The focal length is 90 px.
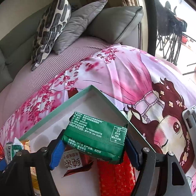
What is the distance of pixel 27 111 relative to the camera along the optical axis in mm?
244

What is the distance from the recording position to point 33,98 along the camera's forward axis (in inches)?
10.89

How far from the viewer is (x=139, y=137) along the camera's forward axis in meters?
0.116

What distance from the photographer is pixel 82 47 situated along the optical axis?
378mm

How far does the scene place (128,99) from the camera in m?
0.186

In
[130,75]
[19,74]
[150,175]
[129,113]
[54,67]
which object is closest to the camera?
[150,175]

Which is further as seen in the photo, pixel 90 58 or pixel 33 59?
pixel 33 59

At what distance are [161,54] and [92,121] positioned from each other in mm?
1389

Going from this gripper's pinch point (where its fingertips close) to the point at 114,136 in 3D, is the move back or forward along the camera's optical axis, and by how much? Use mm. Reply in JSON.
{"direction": "back", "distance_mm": 31}

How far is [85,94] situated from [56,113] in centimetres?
7.5

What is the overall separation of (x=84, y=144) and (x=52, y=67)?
1.173 ft

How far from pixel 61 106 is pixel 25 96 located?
26.0 centimetres

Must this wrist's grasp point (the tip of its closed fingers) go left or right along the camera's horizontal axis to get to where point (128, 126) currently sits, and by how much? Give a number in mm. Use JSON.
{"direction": "right", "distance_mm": 52}

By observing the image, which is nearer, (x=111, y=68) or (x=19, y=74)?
(x=111, y=68)

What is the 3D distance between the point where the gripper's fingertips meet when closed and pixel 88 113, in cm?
6.4

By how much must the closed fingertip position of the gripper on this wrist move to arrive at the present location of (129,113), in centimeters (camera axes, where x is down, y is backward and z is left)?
(-2.0, -4.3, -6.4)

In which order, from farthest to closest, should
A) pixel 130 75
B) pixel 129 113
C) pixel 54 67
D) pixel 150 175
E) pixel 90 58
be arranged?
pixel 54 67
pixel 90 58
pixel 130 75
pixel 129 113
pixel 150 175

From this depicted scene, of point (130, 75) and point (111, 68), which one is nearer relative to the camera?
point (130, 75)

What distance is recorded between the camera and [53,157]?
6.2 centimetres

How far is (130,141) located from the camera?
8.7cm

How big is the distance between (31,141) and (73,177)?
5.66 inches

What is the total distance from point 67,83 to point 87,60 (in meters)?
0.108

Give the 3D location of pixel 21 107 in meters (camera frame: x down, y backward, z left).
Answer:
(0.028, -0.269, 0.297)

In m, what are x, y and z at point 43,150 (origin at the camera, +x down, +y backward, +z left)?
(0.048, -0.067, 0.052)

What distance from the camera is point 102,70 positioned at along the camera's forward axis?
9.96 inches

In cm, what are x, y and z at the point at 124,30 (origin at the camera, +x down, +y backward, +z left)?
(-31.9, -33.3, -12.5)

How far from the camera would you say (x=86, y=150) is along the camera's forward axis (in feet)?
0.279
